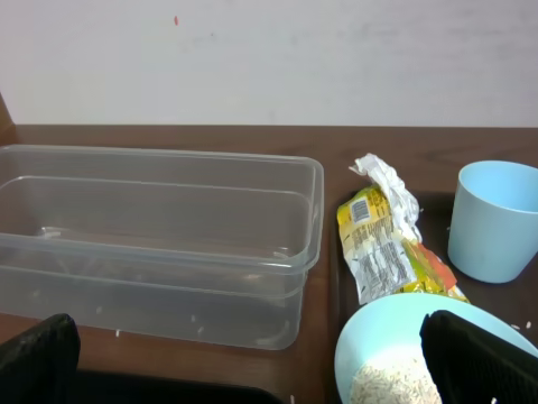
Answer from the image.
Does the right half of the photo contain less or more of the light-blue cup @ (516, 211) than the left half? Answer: more
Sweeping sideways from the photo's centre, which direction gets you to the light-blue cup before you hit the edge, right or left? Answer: right
